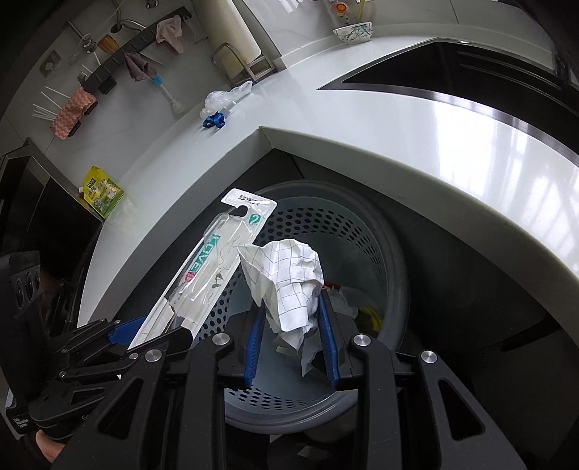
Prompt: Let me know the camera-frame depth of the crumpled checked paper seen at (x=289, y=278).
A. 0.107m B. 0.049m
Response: A. 0.107m

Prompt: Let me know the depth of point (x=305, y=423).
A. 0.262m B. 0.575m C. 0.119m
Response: C. 0.119m

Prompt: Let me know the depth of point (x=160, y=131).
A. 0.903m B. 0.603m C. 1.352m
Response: B. 0.603m

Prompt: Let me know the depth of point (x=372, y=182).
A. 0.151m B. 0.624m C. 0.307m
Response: A. 0.151m

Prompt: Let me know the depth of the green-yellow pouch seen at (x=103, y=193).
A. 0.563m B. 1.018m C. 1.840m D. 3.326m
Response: A. 0.563m

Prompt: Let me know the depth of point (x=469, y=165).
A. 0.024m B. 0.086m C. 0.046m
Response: B. 0.086m

